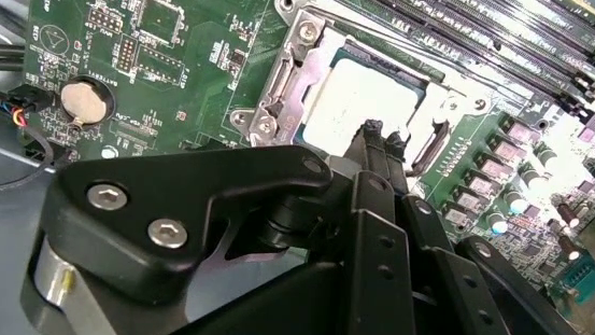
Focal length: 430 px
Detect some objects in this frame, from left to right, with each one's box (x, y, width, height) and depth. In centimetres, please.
cylindrical capacitor: [487, 212, 21, 23]; 21.5 cm
cylindrical capacitor: [505, 191, 24, 23]; 20.8 cm
cylindrical capacitor: [521, 169, 27, 25]; 20.2 cm
cylindrical capacitor: [537, 148, 26, 27]; 19.6 cm
cylindrical capacitor: [548, 219, 22, 16]; 22.3 cm
cylindrical capacitor: [556, 203, 24, 25]; 21.4 cm
cylindrical capacitor: [557, 235, 24, 26]; 22.3 cm

